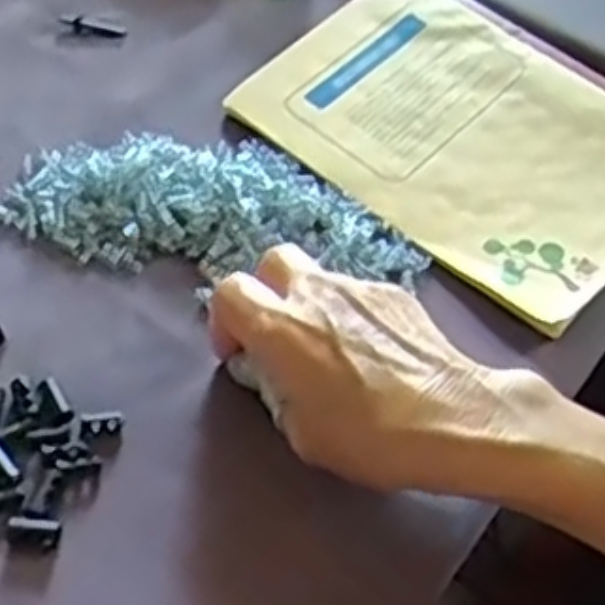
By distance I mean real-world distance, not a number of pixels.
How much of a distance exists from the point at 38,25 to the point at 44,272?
178 mm

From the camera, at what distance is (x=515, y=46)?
57.9 centimetres

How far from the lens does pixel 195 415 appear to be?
0.458 m

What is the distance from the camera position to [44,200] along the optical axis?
0.519 meters

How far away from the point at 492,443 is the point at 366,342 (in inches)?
2.34

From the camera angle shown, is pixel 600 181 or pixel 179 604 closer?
pixel 179 604

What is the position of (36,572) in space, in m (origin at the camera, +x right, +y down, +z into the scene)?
(-0.092, 0.094, 0.408)

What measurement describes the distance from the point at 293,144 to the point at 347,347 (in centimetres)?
17.8

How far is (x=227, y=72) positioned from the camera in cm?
58.3

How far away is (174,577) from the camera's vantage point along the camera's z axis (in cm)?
41.1

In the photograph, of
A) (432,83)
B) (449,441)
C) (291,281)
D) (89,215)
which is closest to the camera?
(449,441)

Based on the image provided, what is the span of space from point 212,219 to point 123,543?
0.509ft

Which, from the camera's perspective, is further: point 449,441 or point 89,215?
point 89,215

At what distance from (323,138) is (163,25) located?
0.122 metres

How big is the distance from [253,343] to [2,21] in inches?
11.70

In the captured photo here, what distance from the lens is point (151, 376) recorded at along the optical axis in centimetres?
46.7

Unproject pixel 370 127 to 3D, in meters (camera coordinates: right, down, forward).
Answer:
(0.034, -0.088, 0.555)

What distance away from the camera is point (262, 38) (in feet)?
2.010

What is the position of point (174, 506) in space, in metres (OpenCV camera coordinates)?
(-0.047, 0.076, 0.429)

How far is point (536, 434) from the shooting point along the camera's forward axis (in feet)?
1.249

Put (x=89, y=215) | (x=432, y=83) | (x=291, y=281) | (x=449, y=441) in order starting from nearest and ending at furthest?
(x=449, y=441) < (x=291, y=281) < (x=89, y=215) < (x=432, y=83)

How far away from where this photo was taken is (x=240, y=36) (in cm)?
60.1
